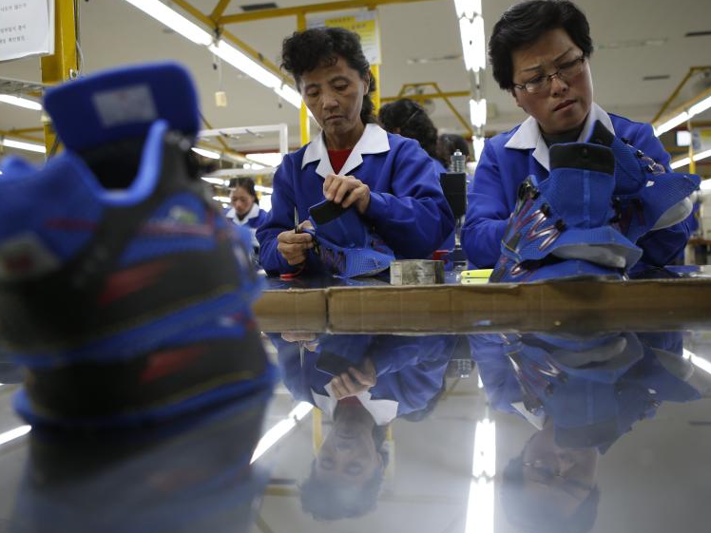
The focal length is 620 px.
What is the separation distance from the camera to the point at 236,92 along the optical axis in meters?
10.00

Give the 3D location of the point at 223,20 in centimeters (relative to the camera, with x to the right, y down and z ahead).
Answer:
(-108, -201, 504)

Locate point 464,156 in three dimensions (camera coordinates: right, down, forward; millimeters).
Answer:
(715, -726, 4104)

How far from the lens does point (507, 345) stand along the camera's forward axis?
79 cm

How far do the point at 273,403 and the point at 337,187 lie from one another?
107 cm

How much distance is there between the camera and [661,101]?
11801 mm

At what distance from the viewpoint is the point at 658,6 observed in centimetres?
714

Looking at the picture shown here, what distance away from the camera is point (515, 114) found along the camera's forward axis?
12.9 metres

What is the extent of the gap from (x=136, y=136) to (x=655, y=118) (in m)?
13.6

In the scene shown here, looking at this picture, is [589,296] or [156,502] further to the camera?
[589,296]

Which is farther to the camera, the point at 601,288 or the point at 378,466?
the point at 601,288

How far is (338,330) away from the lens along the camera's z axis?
100 cm

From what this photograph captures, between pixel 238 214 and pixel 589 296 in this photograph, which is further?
pixel 238 214

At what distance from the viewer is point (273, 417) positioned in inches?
19.1

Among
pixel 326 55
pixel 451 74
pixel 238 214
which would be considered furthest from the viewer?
pixel 451 74

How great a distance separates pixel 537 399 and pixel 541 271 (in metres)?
0.61

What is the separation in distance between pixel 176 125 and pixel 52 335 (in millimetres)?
181

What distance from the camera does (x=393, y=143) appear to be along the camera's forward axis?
6.43ft

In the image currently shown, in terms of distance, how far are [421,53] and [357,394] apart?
8671 millimetres

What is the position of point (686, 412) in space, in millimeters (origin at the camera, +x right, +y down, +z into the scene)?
(267, 118, 506)

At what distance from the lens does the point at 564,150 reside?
3.59 feet

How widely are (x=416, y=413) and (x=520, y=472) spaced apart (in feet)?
0.49

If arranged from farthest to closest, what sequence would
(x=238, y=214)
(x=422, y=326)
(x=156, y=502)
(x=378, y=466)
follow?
(x=238, y=214) → (x=422, y=326) → (x=378, y=466) → (x=156, y=502)
